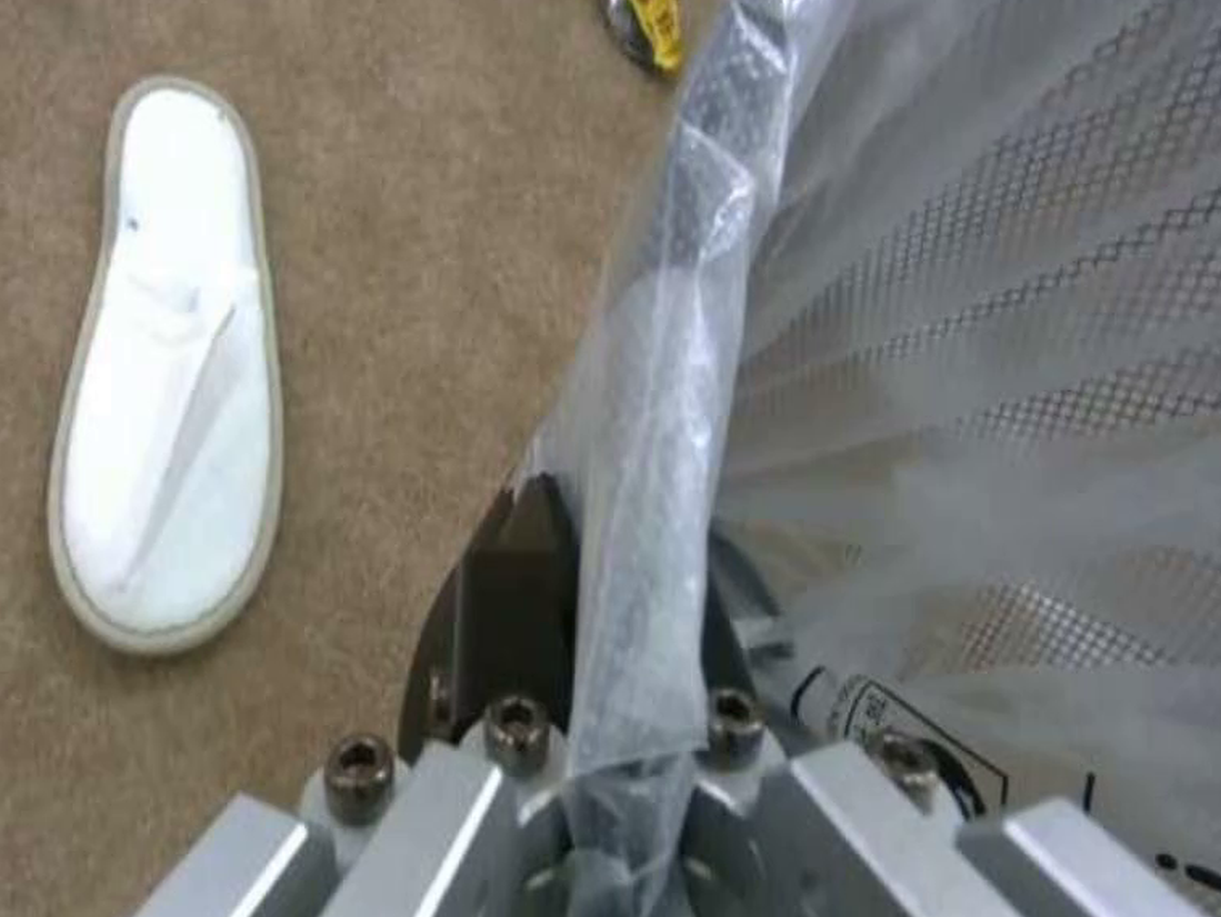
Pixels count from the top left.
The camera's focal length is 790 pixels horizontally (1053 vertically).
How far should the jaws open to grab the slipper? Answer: The breadth of the slipper is about 10 centimetres.
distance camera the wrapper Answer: The camera is separated from the wrapper by 61 centimetres.
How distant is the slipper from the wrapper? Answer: From the wrapper to the slipper it is 42 centimetres.
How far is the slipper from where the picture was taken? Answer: The z-distance from the camera to the slipper is 41 centimetres.
